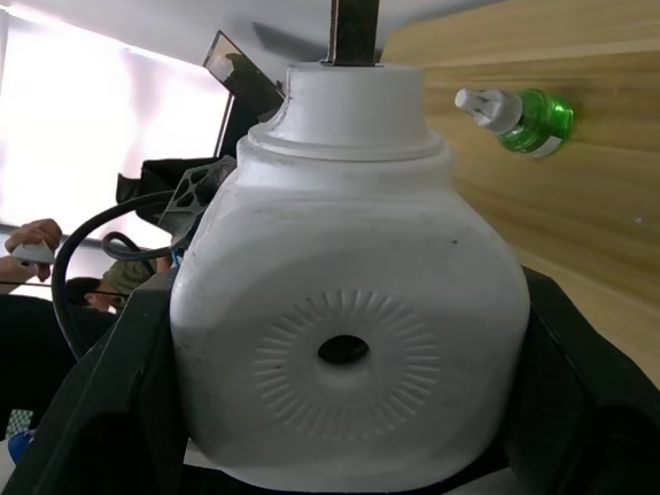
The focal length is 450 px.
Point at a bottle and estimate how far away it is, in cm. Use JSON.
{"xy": [530, 121], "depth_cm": 30.2}
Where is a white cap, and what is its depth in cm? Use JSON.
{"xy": [495, 109], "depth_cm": 29.7}
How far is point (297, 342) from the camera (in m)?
0.067
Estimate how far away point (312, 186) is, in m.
0.064
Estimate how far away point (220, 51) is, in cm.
92.4
